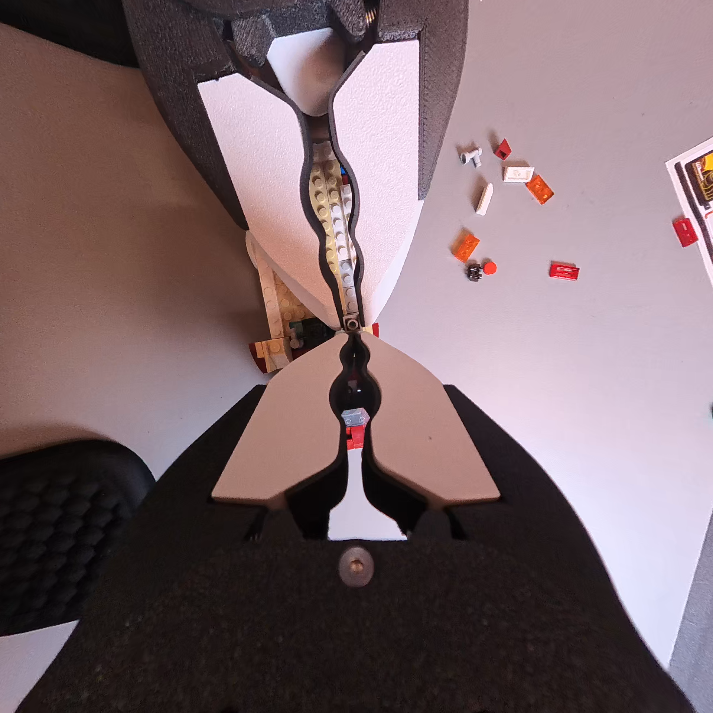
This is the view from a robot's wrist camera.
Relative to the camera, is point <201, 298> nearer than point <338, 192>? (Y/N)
N
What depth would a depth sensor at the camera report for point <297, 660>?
4.0 cm
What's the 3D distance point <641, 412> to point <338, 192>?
24.7 cm
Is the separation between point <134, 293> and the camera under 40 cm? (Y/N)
Y
